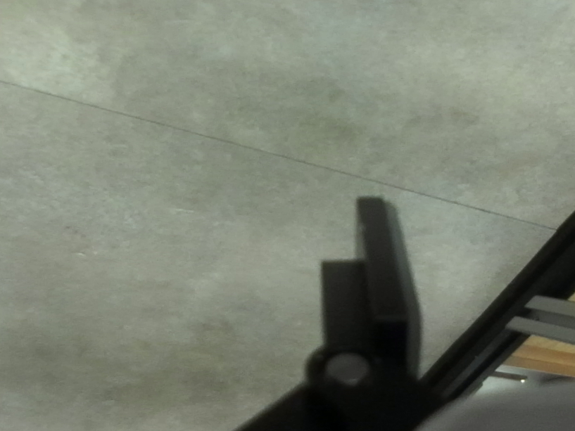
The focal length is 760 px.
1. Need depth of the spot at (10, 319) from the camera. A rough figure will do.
39 cm
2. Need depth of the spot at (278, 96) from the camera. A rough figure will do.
30 cm
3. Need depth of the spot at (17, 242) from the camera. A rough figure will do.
35 cm
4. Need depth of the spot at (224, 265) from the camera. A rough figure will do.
37 cm
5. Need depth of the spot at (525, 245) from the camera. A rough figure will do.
38 cm
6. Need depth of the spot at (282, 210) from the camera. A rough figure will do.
35 cm
